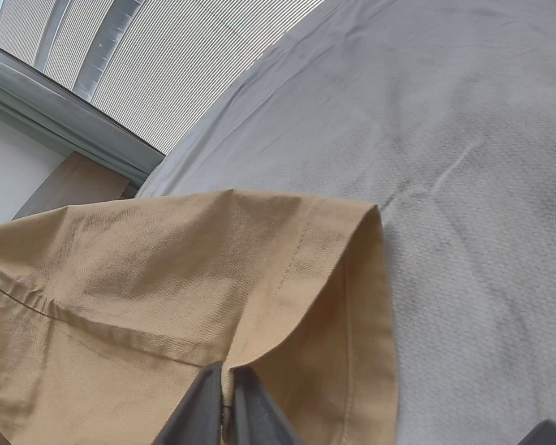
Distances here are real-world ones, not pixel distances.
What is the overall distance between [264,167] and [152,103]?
3.786 feet

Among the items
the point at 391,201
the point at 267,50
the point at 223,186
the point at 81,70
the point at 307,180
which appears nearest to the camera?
the point at 391,201

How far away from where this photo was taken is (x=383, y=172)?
0.129 meters

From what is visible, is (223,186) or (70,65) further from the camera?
(70,65)

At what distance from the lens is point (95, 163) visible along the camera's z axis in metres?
1.065

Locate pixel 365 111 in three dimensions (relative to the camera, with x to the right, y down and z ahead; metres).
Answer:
(0.069, -0.083, 0.169)

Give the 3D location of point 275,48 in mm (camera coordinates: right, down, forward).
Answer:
(17, -549, 651)

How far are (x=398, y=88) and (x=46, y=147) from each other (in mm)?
1659

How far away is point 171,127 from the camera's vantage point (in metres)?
1.126

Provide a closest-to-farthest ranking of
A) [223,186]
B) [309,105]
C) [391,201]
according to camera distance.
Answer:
[391,201]
[309,105]
[223,186]

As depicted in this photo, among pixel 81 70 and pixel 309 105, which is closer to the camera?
pixel 309 105

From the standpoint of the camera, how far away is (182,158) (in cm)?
66.8

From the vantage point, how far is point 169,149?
3.934ft

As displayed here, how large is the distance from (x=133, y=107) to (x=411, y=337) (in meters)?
1.401

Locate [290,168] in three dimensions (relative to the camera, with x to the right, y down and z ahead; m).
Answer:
(0.011, -0.046, 0.200)

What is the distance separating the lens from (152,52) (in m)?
0.856

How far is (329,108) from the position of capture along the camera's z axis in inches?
8.18

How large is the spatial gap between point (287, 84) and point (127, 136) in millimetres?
1087

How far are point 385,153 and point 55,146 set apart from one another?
5.249ft

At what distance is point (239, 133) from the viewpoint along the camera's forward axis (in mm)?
365

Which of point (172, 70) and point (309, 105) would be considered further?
point (172, 70)

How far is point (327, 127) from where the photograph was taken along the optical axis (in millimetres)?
195

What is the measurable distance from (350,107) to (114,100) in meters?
1.324
